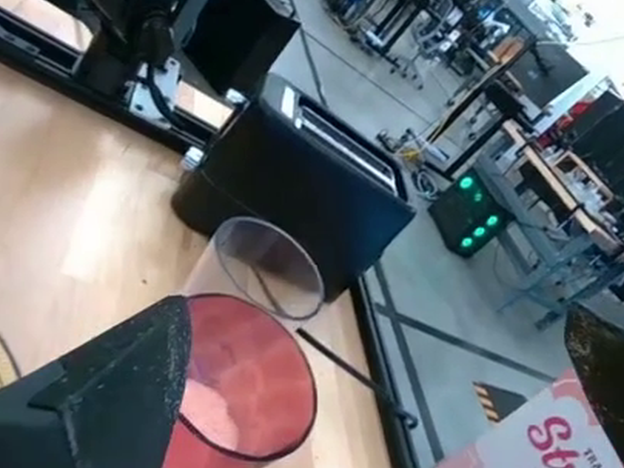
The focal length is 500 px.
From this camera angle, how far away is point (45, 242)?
42.3cm

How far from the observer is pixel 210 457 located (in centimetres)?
21.5

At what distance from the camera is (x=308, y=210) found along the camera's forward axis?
1.753 ft

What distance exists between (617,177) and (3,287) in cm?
429.4

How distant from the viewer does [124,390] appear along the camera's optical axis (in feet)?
0.24

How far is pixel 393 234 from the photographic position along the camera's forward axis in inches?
21.81

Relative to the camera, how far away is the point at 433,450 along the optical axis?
1.92 metres

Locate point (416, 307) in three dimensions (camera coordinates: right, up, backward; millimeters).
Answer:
(567, -394, -2662)

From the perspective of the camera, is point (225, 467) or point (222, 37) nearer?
point (225, 467)

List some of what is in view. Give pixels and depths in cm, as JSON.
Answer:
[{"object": "pink cup", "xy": [242, 385], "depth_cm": 29.4}]

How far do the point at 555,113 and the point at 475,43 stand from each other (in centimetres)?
127.3

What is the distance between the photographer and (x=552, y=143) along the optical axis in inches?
141.28

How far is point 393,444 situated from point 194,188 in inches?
13.19

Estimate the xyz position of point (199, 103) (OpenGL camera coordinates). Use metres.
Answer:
(-0.162, 0.189, -0.740)

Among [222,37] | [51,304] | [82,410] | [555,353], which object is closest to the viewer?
[82,410]

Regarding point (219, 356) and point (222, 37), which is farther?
point (222, 37)

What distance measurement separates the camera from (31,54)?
0.54 m

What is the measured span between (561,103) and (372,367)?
387.6cm
